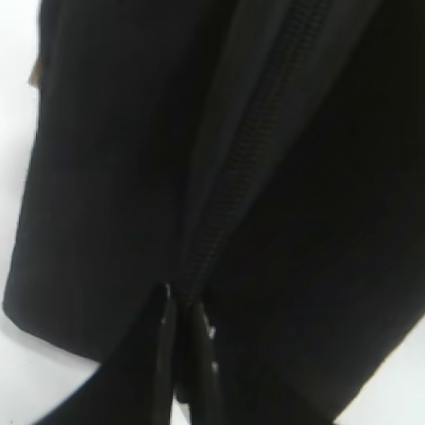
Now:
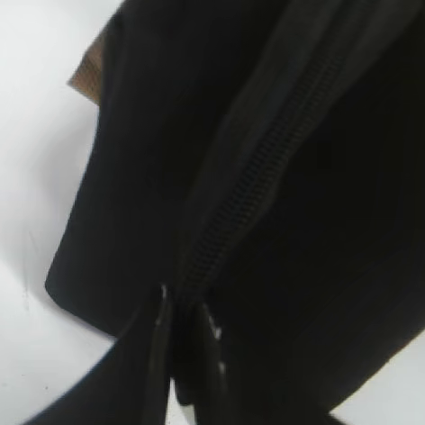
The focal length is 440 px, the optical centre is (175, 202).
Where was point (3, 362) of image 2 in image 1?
out of view
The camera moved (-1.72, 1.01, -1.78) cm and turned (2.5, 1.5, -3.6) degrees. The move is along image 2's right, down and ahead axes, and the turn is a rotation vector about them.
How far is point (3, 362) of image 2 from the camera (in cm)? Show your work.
In image 1: out of view, so can't triangulate
Estimated depth ≈ 16.3 cm
